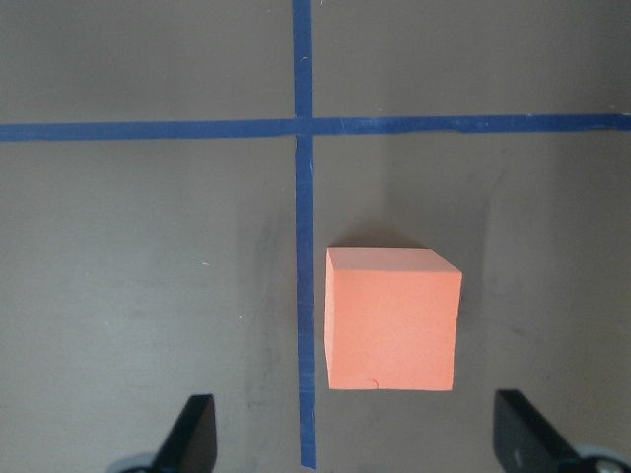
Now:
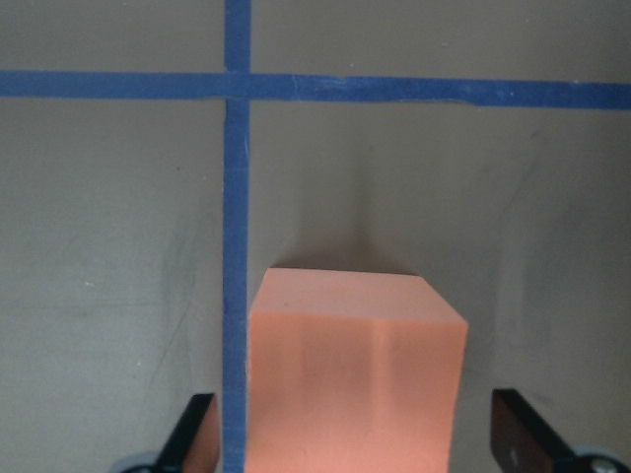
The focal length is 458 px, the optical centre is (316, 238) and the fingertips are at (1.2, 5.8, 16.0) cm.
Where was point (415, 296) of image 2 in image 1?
[428, 260]
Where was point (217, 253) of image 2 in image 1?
[292, 239]
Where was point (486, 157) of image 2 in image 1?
[472, 167]
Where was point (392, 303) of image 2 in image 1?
[415, 265]
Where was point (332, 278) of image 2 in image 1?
[373, 252]
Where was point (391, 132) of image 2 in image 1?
[408, 153]
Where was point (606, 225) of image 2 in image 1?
[554, 211]
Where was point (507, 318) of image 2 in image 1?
[490, 276]
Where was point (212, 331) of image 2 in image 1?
[289, 293]
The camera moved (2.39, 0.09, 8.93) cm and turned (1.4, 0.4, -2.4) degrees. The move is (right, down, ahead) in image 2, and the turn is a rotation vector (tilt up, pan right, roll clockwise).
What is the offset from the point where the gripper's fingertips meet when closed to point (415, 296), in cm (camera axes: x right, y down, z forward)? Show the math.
In image 1: (428, 260)
Lens distortion: small
With the camera's turn undone = (428, 260) rotated by (-1.4, -0.4, 2.4) degrees = (424, 276)
Parallax in y = 276 - 296 = -20 px
Pixels from centre = 276 - 238 = 38 px
Depth = (focal length · move down - pixels from centre · move ahead) / parallax = (458 · 0.09 - 38 · 8.93) / (-20) = (41.22 - 339.34) / (-20) = -298.12 / (-20) = 14.9 cm
Right of the camera = (x - centre x) · depth / focal length = (415 - 316) · 14.9 / 458 = 3.2 cm
Down from the camera = (y - centre y) · depth / focal length = (296 - 238) · 14.9 / 458 = 1.9 cm
From the fingertips = (right, down, depth) - fingertips = (3.2, 1.9, 14.9) - (1.2, 5.8, 16.0) = (2.0, -3.9, -1.1) cm
Between the fingers? no
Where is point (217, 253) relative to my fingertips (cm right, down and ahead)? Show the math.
In image 1: (292, 239)
Lens distortion: small
With the camera's turn undone = (292, 239) rotated by (-1.4, -0.4, 2.4) degrees = (289, 249)
Parallax in x = 289 - 217 = 72 px
Pixels from centre = 289 - 316 = -27 px
Depth = (focal length · move right - pixels from centre · move ahead) / parallax = (458 · 2.39 - (-27) · 8.93) / 72 = (1094.62 - (-241.11)) / 72 = 1335.73 / 72 = 18.6 cm
Right of the camera = (x - centre x) · depth / focal length = (217 - 316) · 18.6 / 458 = -4.0 cm
Down from the camera = (y - centre y) · depth / focal length = (253 - 238) · 18.6 / 458 = 0.6 cm
From the fingertips = (right, down, depth) - fingertips = (-4.0, 0.6, 18.6) - (1.2, 5.8, 16.0) = (-5.2, -5.2, 2.6) cm
Between the fingers? no
